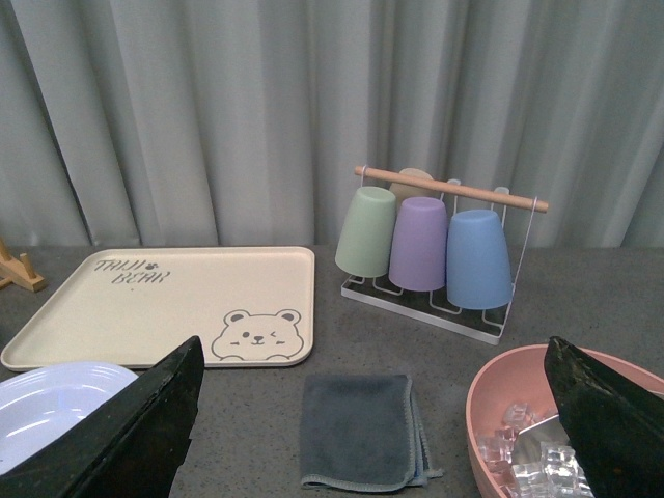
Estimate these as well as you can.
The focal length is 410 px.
**Question:** How far am I from the grey cloth seen at (363,441), measured at the fingertips? Measure in centimetres.
**Answer:** 34.5 cm.

